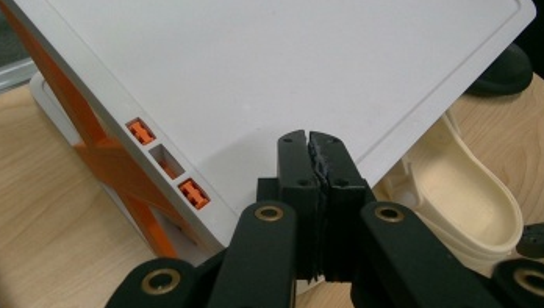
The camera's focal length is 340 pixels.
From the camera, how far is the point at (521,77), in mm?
426 mm

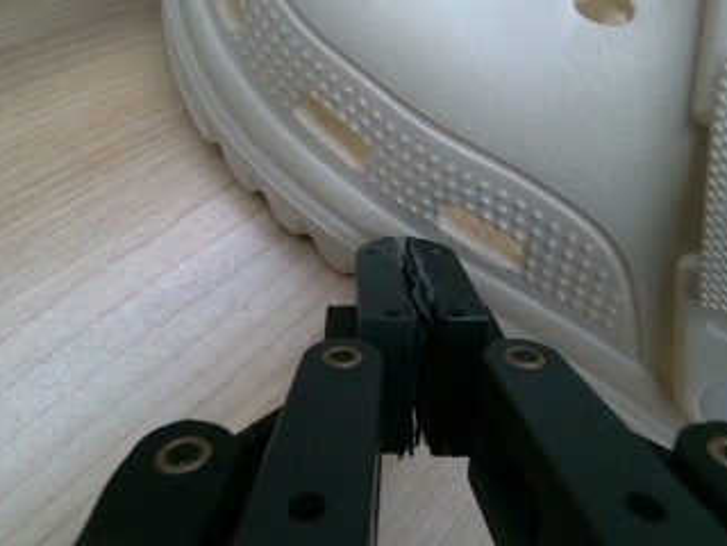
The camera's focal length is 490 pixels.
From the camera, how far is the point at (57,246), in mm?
109 mm

